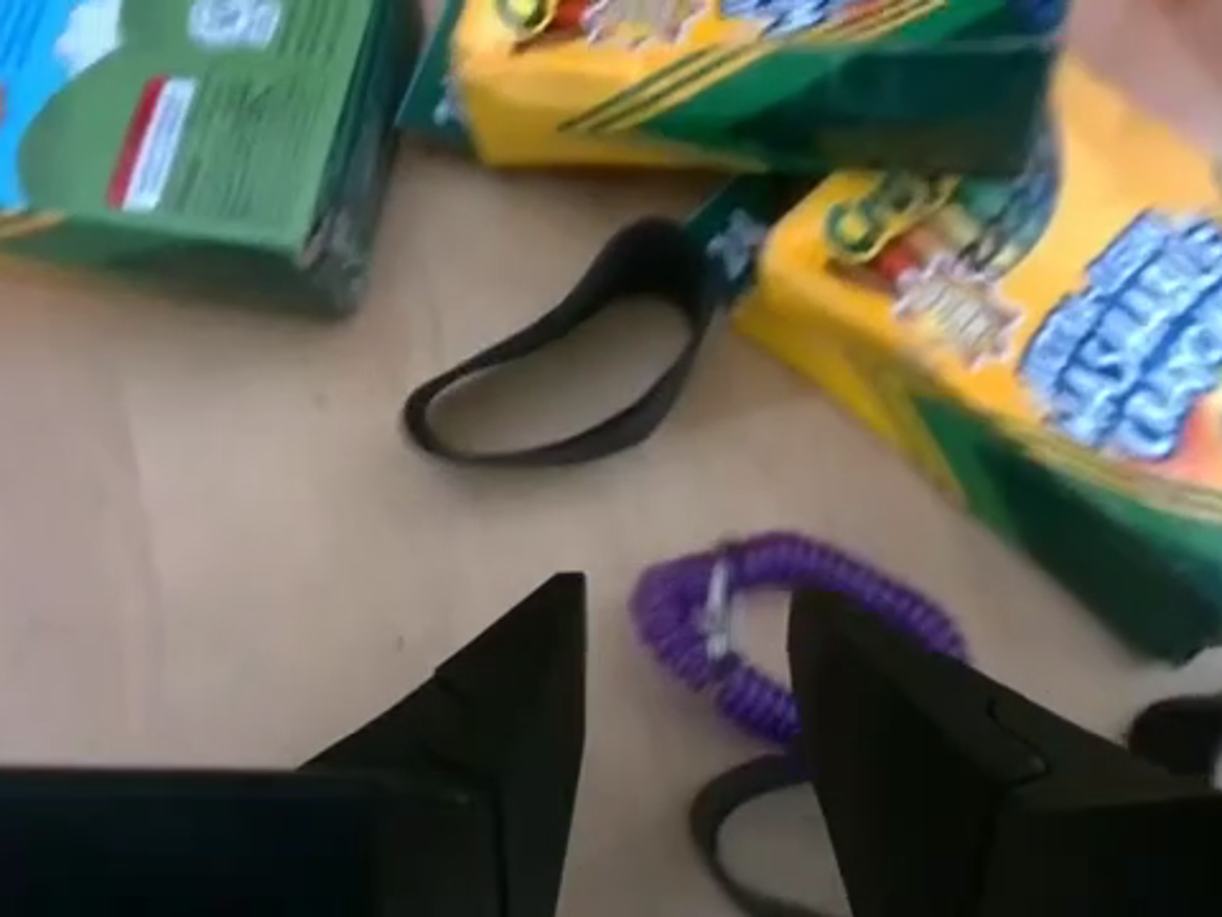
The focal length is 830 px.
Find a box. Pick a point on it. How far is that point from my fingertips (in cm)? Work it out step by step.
Where the fingertips would meet: at (681, 609), depth ≈ 11.0 cm
Box: at (1121, 352), depth ≈ 13.6 cm
Ahead = object depth - fingertip depth = 13.6 - 11.0 = 2.6 cm
Right of the fingertips ≈ 7.6 cm
Down from the fingertips ≈ -3.8 cm
Total distance = √(ahead² + right² + down²) = √(2.6² + 7.6² + (-3.8)²) = 8.9 cm
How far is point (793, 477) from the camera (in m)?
0.155
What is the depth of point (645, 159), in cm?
14.7
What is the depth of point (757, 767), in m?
0.137
